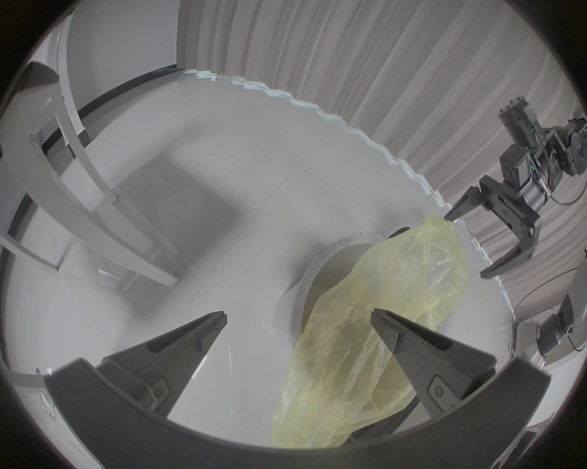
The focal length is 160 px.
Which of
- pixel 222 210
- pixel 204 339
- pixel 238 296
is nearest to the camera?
pixel 204 339

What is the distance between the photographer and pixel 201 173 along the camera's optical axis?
462 mm

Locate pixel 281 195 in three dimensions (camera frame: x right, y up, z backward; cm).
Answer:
(-3.7, 12.8, -50.7)

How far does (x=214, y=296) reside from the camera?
0.327 m

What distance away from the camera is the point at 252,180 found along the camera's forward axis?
50.4cm

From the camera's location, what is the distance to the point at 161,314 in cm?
27.0

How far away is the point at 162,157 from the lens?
17.58 inches

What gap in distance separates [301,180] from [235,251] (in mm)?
347

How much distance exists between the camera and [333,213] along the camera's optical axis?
536mm

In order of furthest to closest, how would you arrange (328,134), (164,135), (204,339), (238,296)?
(328,134) > (164,135) > (238,296) > (204,339)

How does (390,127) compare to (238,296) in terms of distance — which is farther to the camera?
(390,127)

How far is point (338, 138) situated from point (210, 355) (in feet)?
3.595

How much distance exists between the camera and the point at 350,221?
0.543 meters

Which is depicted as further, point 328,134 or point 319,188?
point 328,134

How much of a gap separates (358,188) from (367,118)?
0.665 metres

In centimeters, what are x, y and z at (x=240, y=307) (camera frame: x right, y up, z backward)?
(-12.0, -16.6, -33.4)

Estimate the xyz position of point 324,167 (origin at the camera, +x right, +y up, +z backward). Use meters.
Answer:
(0.136, 0.286, -0.639)

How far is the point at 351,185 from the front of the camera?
63.8 centimetres

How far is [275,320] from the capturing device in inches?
13.43

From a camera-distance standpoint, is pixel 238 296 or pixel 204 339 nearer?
pixel 204 339

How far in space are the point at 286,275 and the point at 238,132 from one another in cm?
63.1

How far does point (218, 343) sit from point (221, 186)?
1.411 ft

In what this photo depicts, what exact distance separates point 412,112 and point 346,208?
871 mm
